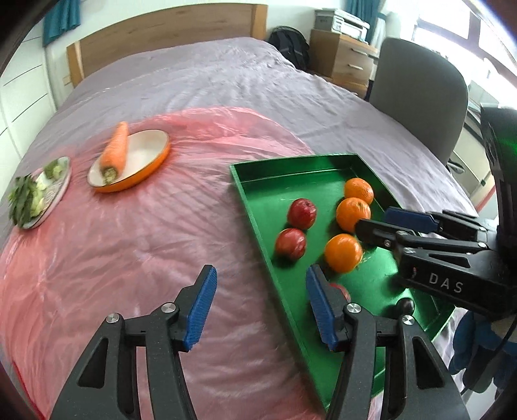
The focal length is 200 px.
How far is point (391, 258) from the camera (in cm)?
21.8
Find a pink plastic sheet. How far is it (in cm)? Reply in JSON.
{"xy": [122, 253], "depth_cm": 19.0}
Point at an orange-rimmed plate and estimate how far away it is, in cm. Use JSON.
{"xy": [149, 146], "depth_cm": 31.8}
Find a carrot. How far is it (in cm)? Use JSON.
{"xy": [113, 156], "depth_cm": 24.3}
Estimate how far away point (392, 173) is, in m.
0.32
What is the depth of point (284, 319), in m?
0.17
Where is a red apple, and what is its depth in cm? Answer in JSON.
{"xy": [302, 212], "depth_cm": 21.0}
